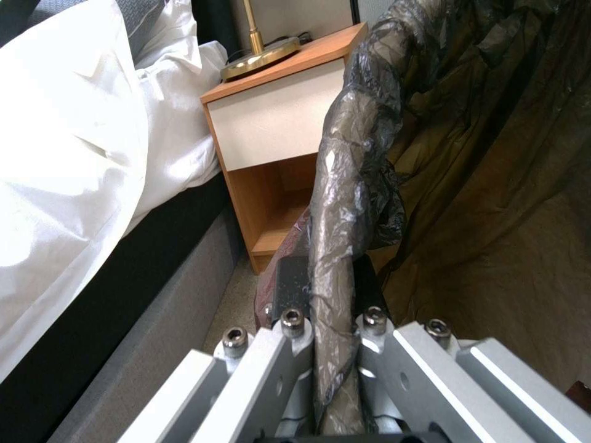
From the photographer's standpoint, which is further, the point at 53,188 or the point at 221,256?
the point at 221,256

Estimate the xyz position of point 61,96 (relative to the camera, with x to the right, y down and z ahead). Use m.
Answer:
(-0.342, -0.142, 0.438)

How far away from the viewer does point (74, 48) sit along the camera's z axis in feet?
1.489

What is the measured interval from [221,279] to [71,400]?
1.444ft

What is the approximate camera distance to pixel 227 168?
2.698 ft

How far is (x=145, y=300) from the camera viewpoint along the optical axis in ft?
2.255

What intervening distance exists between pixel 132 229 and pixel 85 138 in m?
0.203

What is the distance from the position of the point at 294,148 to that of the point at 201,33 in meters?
0.437

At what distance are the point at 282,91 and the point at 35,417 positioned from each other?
2.091 feet

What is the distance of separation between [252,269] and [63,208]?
0.595 metres

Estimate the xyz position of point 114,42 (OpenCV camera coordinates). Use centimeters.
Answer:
(-29.1, -22.3, 48.5)

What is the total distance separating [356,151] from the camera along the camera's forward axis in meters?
0.123

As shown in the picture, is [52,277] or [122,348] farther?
[122,348]

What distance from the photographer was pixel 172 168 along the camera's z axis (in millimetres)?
695

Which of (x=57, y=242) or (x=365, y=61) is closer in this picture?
(x=365, y=61)

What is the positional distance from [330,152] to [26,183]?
1.521ft

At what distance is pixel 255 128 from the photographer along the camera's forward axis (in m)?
0.747

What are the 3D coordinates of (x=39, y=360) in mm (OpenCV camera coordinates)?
(-408, 164, 478)

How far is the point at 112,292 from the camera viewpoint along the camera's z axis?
596 mm

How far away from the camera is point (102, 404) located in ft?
1.856

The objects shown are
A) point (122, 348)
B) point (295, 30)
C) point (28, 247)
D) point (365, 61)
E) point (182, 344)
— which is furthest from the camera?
point (295, 30)

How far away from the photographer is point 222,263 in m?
0.935

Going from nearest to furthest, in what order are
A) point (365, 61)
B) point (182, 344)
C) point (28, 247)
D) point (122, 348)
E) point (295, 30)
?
point (365, 61)
point (28, 247)
point (122, 348)
point (182, 344)
point (295, 30)
